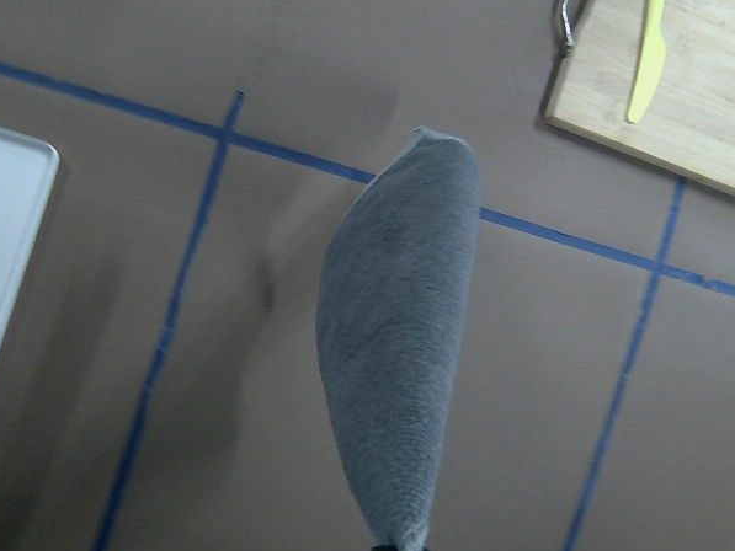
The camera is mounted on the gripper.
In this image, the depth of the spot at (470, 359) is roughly 50.4cm.
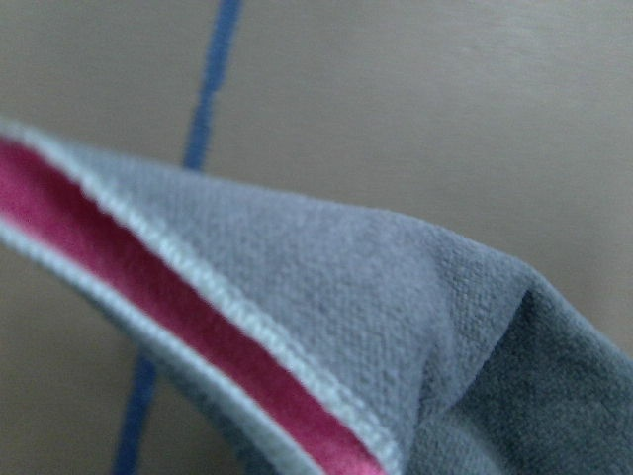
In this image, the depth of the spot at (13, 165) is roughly 9.8cm.
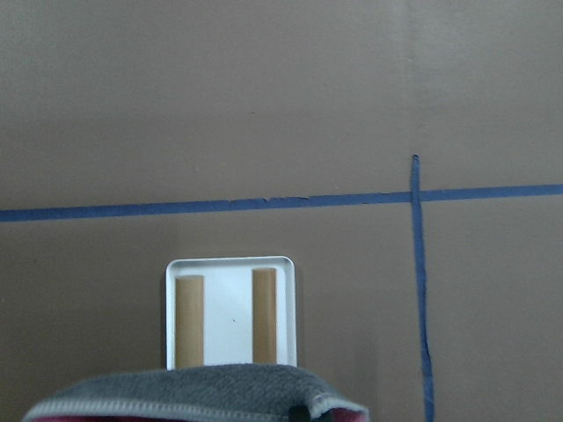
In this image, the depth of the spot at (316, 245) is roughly 36.0cm.
